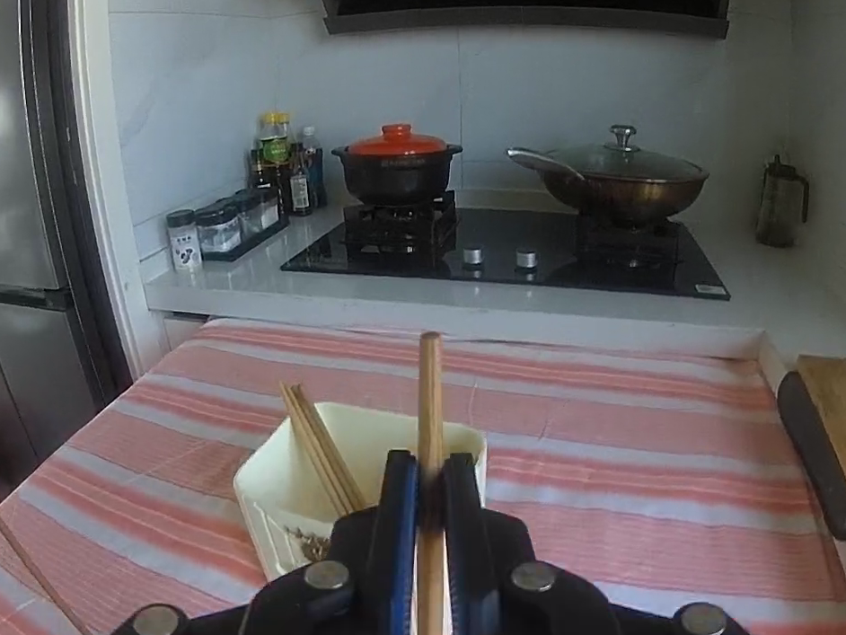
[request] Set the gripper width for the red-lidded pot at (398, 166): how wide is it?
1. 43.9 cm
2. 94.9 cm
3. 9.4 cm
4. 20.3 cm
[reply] 4
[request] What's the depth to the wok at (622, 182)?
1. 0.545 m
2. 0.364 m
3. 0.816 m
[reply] 3
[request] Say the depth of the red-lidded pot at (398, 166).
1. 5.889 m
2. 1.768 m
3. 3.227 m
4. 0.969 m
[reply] 4
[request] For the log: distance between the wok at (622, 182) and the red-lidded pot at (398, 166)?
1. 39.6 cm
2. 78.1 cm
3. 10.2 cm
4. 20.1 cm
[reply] 1
